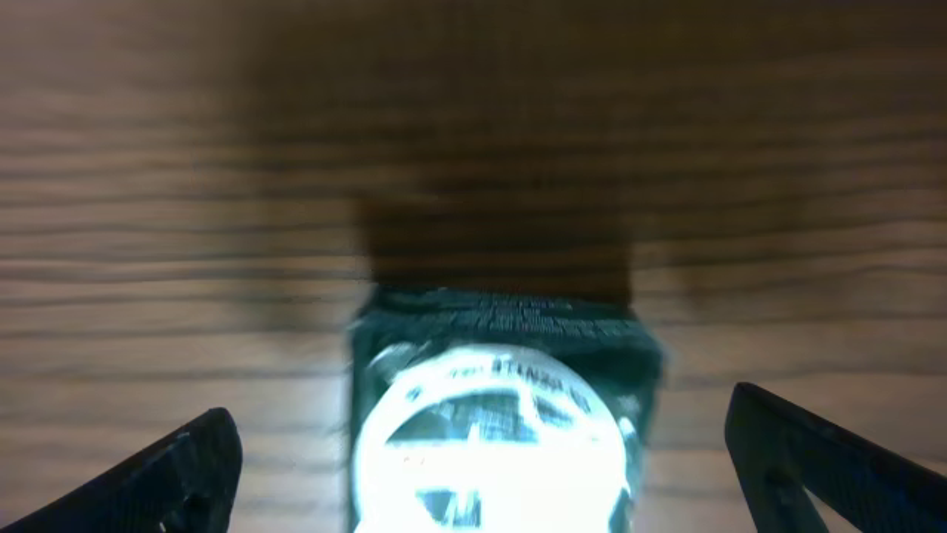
How far into the scene is the teal packet, counting from the camera? Answer: From the lens, the teal packet is about 9.6 cm away.
Is the robot's tool lined up with the teal packet, allowing 2.3 cm of error? Answer: Yep.
